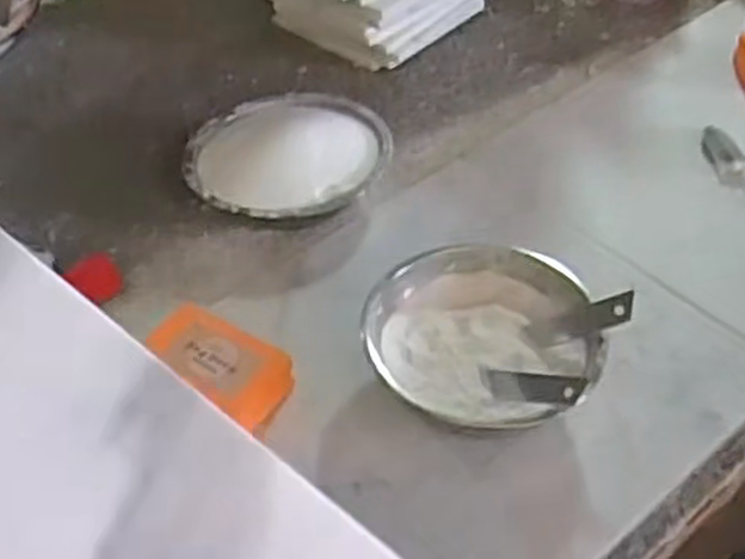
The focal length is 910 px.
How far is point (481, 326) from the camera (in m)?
0.559
